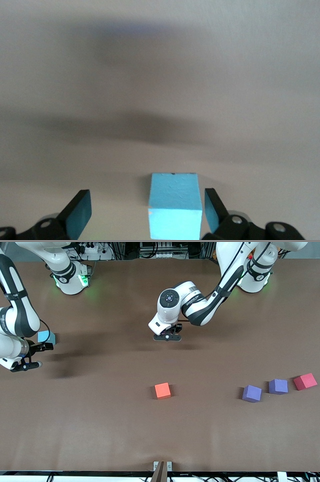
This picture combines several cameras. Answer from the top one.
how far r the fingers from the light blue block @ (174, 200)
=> 83 millimeters.
